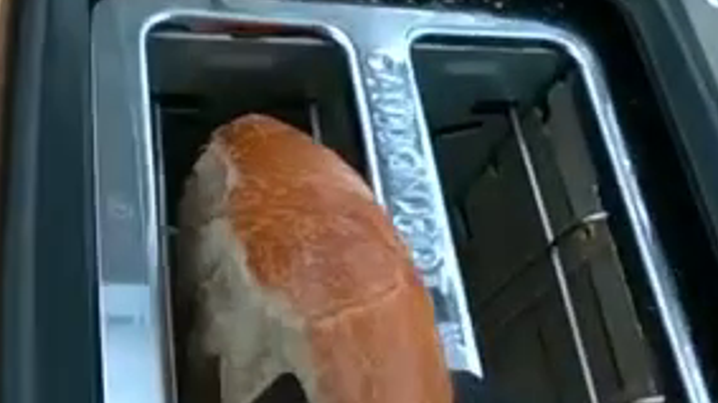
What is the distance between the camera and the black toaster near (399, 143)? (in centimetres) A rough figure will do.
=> It's roughly 13 cm from the lens.
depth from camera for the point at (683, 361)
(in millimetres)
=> Maybe 126 mm.
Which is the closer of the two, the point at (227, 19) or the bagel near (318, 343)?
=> The bagel near (318, 343), I think.
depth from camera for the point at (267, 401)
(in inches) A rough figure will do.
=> Approximately 4 in.
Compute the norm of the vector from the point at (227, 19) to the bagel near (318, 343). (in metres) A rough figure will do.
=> About 0.06 m apart.
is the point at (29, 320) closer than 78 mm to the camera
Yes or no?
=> no
